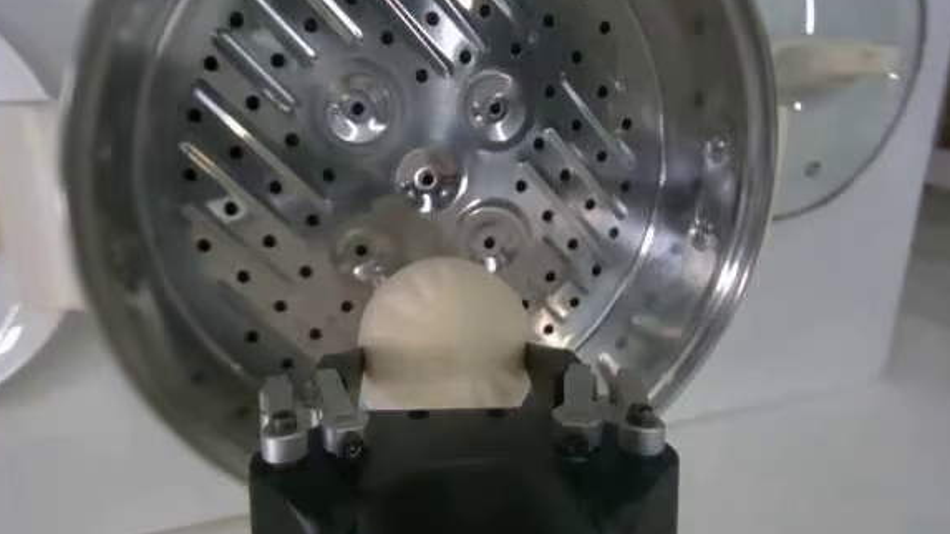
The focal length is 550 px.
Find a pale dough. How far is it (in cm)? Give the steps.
Pixel: (446, 334)
Edge pixels: (360, 333), (531, 333)
Size in the image = 531 − 360 = 171 px
Real size ≈ 7.3 cm
Distance = focal length × real size ÷ size in the image = 550 × 7.3 ÷ 171 = 23.5 cm
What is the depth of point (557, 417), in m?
0.156
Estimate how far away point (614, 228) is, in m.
0.315
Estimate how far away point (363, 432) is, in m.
0.149
